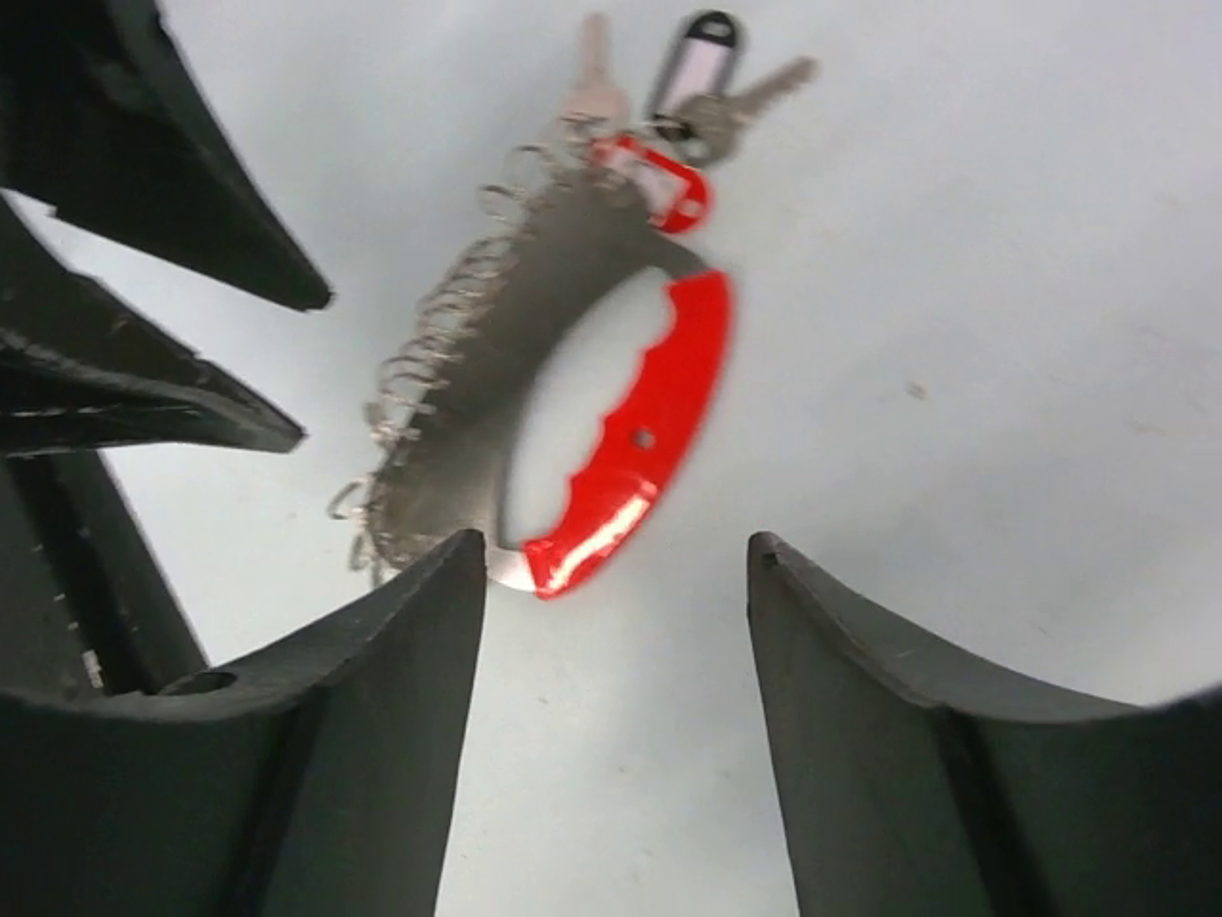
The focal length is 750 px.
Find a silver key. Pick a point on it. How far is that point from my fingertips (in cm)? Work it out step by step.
Where the fingertips would meet: at (613, 547), depth ≈ 14.9 cm
Silver key: at (715, 119), depth ≈ 25.2 cm
Ahead = object depth − fingertip depth = 25.2 − 14.9 = 10.3 cm
Right of the fingertips ≈ 3.3 cm
Down from the fingertips ≈ -13.3 cm
Straight-line distance = √(ahead² + right² + down²) = √(10.3² + 3.3² + (-13.3)²) = 17.1 cm
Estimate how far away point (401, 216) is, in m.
0.280
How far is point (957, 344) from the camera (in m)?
0.219
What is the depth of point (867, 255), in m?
0.230
